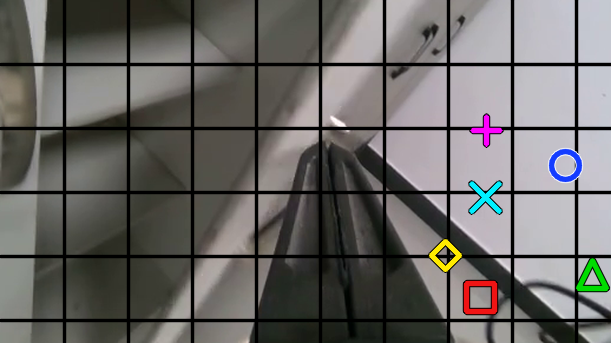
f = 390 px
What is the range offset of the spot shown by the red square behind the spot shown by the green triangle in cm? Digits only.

14.7

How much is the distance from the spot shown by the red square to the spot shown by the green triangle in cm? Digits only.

25.5

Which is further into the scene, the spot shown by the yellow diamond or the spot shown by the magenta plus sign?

spot shown by the yellow diamond

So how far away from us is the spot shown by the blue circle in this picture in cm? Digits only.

80.9

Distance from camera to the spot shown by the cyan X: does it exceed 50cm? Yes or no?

Yes.

